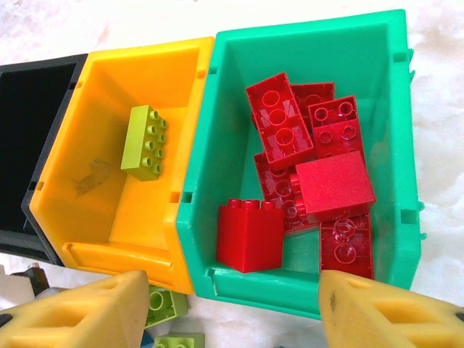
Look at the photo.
If I poke the black container at <29, 145> on its left side, will it slide toward the centre of the photo?
Yes.
Which half of the photo, right or left, would you crop off to get rid of the lime brick at <145, 141>?
Left.
After turning this image 90 degrees to the right, is the black container at <29, 145> in the top or bottom half?
Top.
